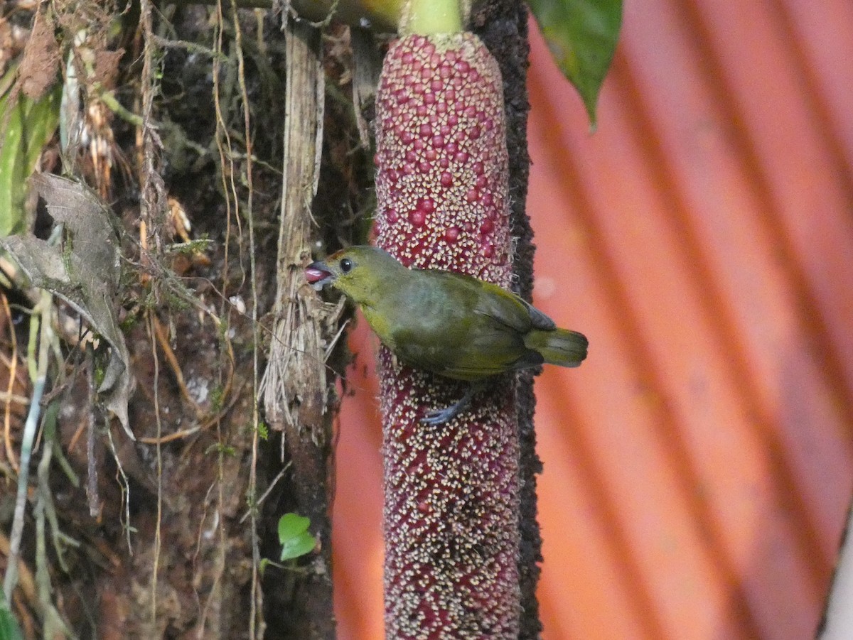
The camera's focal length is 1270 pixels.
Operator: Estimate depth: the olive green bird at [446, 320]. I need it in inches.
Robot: 17.3in
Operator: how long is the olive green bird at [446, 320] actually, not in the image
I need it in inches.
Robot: 3.9in
